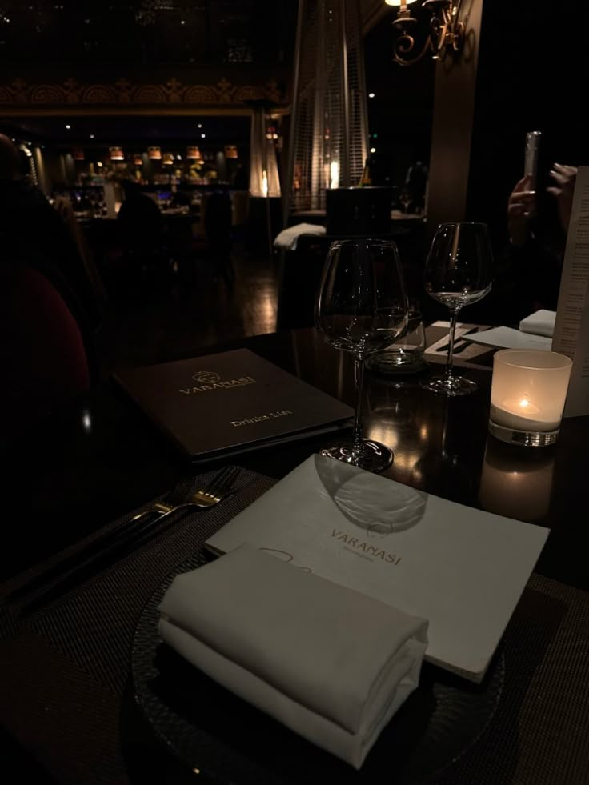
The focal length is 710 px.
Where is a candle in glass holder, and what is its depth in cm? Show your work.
Position in the image: (528, 395)
Opposite edges: (520, 443), (535, 350)
Span in the image = sqrt((535 - 520)^2 + (443 - 350)^2) = 94 px
Real span: about 9.4 cm
Depth = focal length * real span / span in the image = 710 * 9.4 / 94 = 71.0 cm
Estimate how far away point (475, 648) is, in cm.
41.3
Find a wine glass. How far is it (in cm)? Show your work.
Position in the image: (362, 324)
Opposite edges: (360, 466), (362, 239)
Span in the image = sqrt((362 - 360)^2 + (466 - 239)^2) = 227 px
Real span: about 21.0 cm
Depth = focal length * real span / span in the image = 710 * 21.0 / 227 = 65.7 cm
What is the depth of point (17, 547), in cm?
56.3
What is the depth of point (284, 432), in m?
0.704
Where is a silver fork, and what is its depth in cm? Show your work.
Position in the image: (131, 530)
Opposite edges: (6, 598), (238, 471)
Span in the image = sqrt((238 - 6)^2 + (598 - 471)^2) = 264 px
Real span: about 20.8 cm
Depth = focal length * real span / span in the image = 710 * 20.8 / 264 = 55.9 cm
